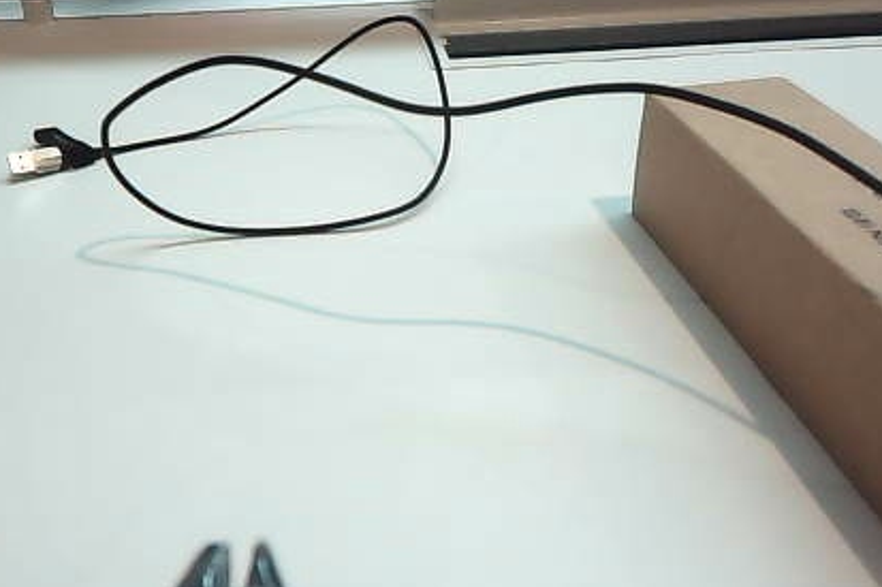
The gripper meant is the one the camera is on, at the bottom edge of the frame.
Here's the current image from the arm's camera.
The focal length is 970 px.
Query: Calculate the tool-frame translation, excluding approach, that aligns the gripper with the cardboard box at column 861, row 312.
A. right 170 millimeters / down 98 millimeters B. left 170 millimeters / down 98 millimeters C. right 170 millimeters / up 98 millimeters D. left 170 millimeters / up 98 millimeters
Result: A.
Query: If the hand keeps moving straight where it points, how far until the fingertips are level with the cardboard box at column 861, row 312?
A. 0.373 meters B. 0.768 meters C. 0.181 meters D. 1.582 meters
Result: C.
